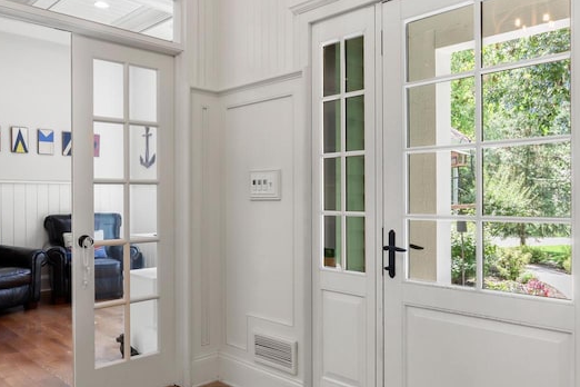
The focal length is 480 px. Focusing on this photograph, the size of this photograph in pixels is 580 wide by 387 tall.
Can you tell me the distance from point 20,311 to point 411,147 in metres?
4.90

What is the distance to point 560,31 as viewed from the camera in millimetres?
1873

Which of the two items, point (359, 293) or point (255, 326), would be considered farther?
point (255, 326)

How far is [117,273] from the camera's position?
3013 millimetres

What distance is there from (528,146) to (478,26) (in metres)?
0.59

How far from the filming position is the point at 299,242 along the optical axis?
2.81 metres

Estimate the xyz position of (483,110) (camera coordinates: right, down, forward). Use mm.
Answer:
(868, -370, 2098)

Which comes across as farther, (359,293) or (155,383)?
(155,383)

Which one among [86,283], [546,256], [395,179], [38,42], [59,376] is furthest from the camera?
[38,42]

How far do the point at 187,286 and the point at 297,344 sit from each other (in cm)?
85

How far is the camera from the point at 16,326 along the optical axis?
15.6ft

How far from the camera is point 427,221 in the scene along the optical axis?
2.29 m

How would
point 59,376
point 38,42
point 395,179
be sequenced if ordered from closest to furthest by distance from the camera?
point 395,179 < point 59,376 < point 38,42

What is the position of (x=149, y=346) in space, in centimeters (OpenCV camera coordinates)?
(-92, 100, 313)

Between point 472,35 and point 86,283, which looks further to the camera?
point 86,283

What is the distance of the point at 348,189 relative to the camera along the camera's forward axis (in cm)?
264

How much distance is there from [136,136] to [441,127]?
1.90 m

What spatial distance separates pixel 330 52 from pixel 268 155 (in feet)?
2.42

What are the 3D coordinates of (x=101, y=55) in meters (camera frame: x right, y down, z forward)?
(-1.14, -0.84, 2.93)

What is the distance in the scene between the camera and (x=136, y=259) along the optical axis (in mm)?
3082

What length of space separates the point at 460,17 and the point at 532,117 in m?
0.59

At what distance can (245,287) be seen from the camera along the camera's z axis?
3.18 m

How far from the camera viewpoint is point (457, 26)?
2193mm
